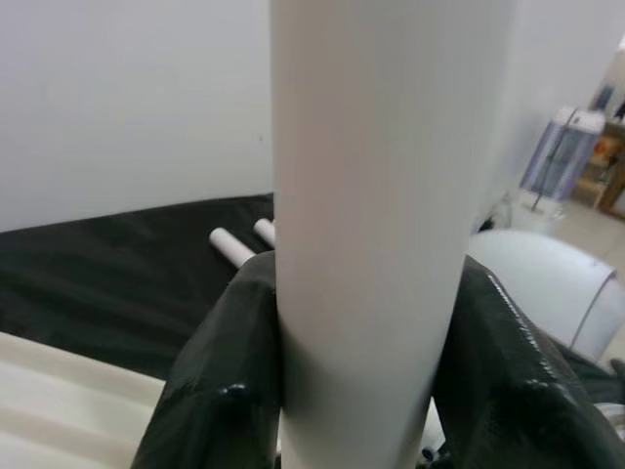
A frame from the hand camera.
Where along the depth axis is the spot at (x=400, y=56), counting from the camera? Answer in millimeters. 54 millimeters.
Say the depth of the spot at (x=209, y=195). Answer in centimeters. 68.2 centimeters.
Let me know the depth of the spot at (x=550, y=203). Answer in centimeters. 141.1 centimeters.
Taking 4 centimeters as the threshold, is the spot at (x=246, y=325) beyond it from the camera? Yes.
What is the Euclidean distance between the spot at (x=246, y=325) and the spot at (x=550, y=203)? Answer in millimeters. 1596 millimeters.
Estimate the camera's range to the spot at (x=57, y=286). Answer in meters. 0.414 meters.
